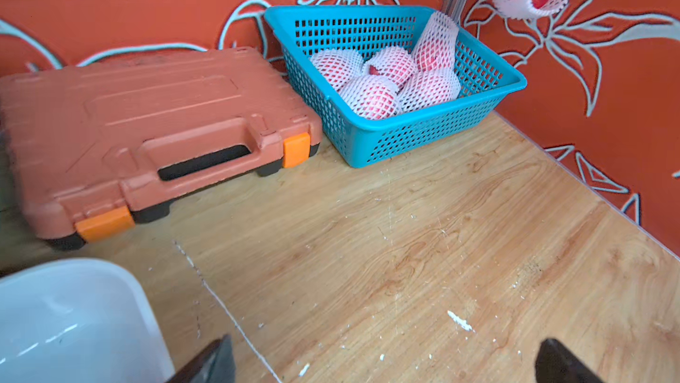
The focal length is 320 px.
Question: sideways + vertical offset from gripper axis to the shallow white plastic tub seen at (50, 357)
In metres, please.
Answer: Lining up the fingers on the shallow white plastic tub means moving them 0.237 m to the left and 0.120 m down.

Question: How far off is the shallow white plastic tub from whoever took this picture? In metres, please.
Answer: The camera is separated from the shallow white plastic tub by 0.223 m.

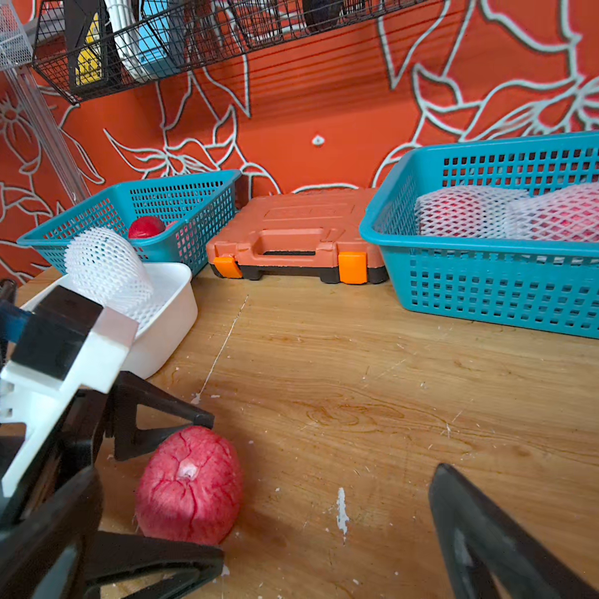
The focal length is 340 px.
Question: How far off is the white tray seen at (166, 317) from whoever took this picture? In metres, please.
Answer: The camera is separated from the white tray seen at (166, 317) by 0.392 m.

